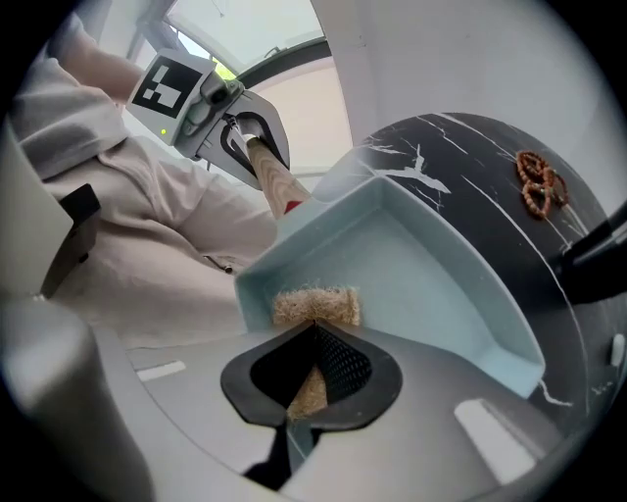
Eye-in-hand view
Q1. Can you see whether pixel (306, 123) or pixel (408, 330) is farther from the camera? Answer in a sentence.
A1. Pixel (306, 123) sits farther back.

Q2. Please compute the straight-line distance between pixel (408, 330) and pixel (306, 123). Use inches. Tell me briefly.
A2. roughly 44.2 inches

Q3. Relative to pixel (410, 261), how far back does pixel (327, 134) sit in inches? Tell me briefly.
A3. Roughly 28.4 inches farther from the camera.

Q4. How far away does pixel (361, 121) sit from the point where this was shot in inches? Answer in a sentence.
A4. It's 16.8 inches away.

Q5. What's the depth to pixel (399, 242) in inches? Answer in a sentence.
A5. The depth is 4.7 inches.

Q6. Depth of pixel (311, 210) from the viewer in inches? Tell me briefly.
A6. Estimated at 4.7 inches.

